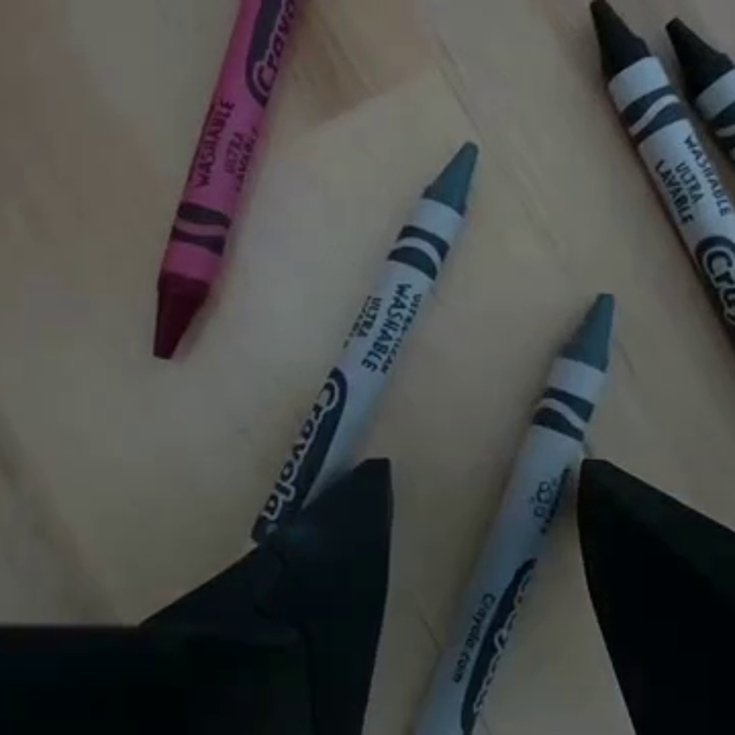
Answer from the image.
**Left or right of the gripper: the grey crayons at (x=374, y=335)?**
left

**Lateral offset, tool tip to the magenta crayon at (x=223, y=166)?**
left: 1.7 inches

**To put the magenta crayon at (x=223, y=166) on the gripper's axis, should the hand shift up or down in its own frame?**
up

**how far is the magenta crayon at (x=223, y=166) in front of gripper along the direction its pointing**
0.6 inches

